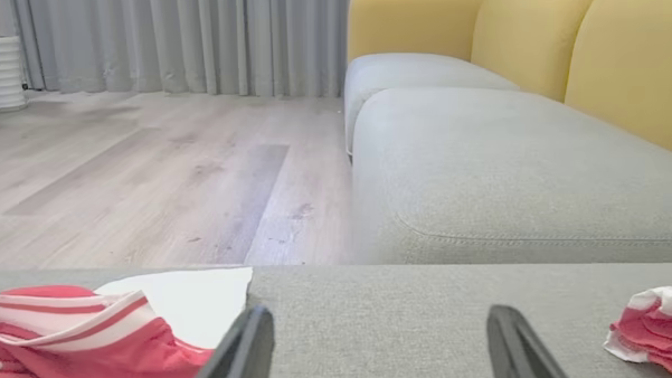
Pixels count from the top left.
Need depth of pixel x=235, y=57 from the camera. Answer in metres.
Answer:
3.69
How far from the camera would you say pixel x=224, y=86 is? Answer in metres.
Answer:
3.74
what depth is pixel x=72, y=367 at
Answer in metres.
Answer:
0.26
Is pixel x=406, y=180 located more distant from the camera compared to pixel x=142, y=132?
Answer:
no
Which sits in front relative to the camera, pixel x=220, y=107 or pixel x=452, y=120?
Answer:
pixel x=452, y=120
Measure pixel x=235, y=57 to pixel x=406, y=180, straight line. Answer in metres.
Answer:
3.12
